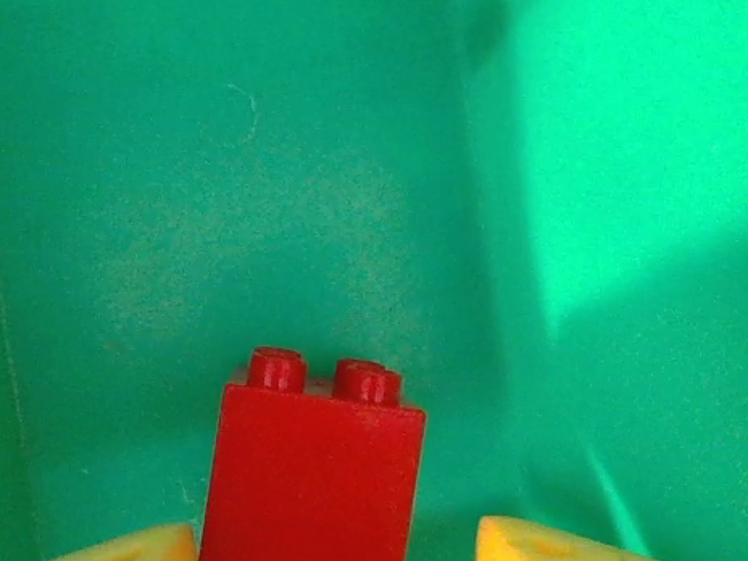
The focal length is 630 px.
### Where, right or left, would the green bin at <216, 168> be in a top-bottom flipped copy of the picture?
Left

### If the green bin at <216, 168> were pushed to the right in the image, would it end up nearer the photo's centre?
Yes

